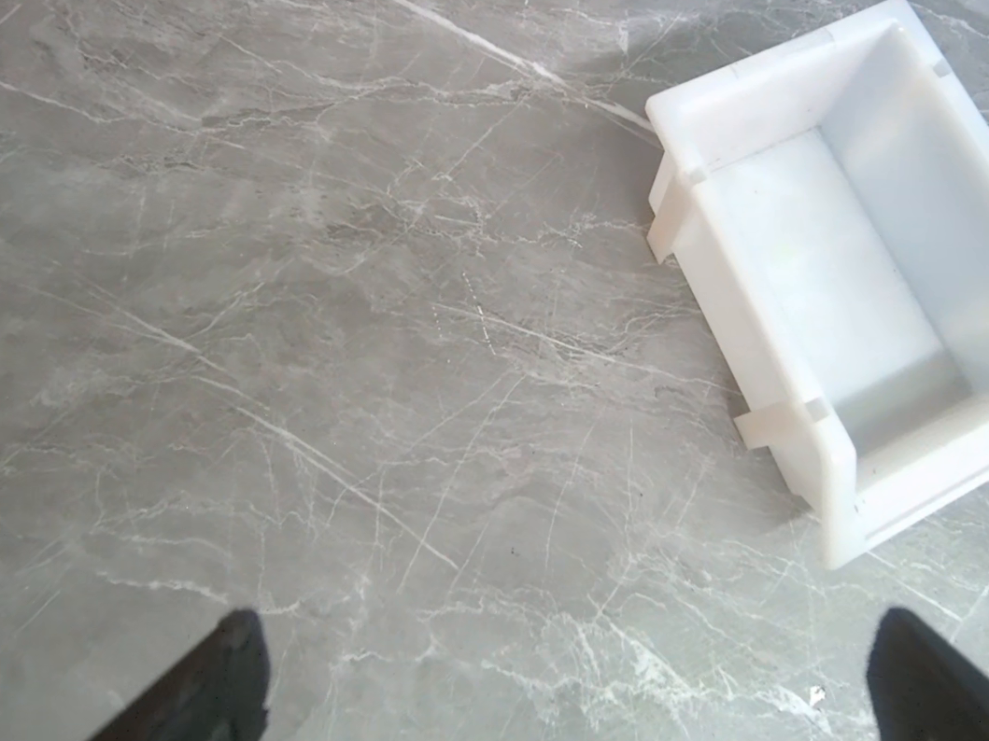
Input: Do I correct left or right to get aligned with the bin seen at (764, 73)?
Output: That's right.
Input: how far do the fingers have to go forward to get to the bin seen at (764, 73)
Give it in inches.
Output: 7.7 inches from the fingertips.
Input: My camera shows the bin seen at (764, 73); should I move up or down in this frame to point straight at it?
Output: Up, in the image.
